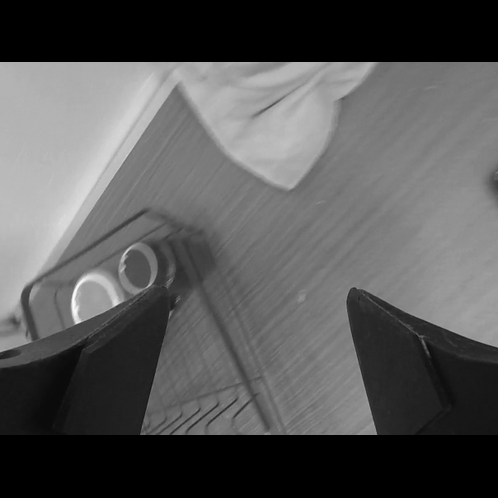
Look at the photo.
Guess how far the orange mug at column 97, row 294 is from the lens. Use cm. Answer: 35.2 centimeters
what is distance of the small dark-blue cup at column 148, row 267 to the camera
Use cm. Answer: 32.7 centimeters
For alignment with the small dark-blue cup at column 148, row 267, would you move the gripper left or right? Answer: Left
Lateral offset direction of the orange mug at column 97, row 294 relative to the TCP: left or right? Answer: Left
